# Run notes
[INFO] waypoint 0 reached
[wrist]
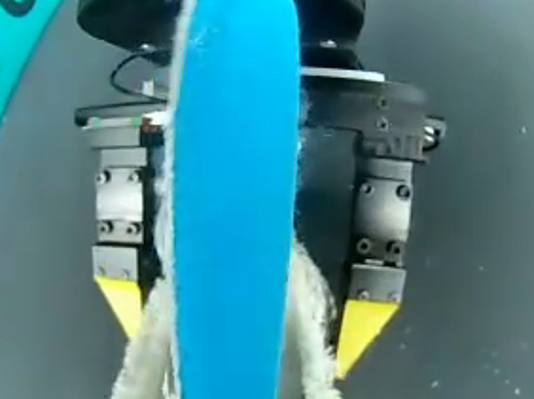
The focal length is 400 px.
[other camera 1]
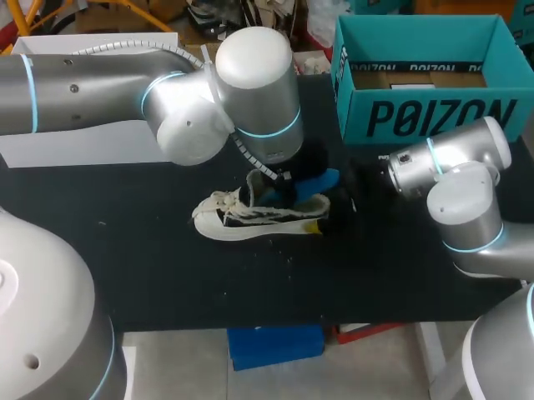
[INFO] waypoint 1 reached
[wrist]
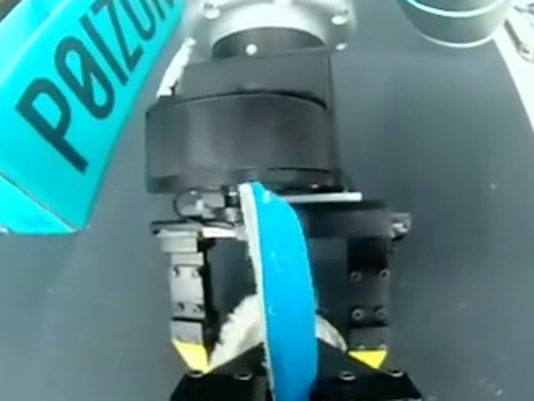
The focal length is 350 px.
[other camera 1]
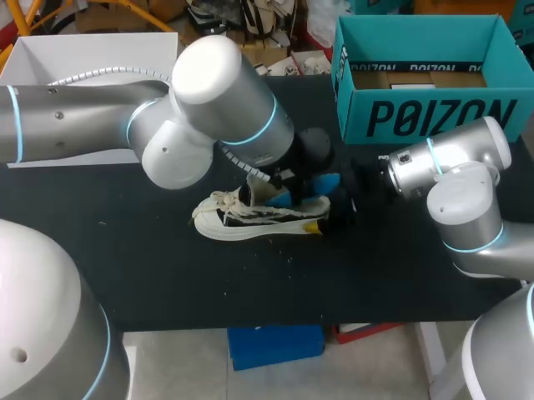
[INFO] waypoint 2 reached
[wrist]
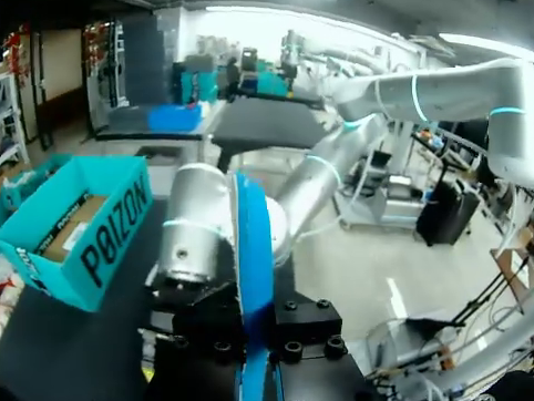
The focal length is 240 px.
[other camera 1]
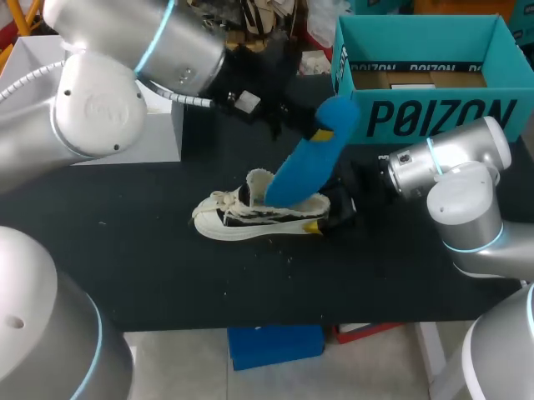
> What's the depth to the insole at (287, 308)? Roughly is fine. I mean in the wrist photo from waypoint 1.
9cm
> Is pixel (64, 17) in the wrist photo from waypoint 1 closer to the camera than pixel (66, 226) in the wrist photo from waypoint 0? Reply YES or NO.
NO
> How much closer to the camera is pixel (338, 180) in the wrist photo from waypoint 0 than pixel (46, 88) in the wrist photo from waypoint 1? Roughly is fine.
4cm
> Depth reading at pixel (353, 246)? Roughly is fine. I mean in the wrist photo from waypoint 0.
14cm
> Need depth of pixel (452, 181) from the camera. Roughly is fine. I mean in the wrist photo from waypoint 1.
23cm
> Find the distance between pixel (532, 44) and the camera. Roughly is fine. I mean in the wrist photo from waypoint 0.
25cm
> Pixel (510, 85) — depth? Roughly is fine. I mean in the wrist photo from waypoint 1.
27cm
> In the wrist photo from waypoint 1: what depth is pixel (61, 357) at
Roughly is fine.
24cm
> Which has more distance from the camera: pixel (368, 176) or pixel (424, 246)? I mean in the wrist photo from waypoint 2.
pixel (368, 176)
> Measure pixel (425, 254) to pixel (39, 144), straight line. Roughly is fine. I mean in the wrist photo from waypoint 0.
24cm
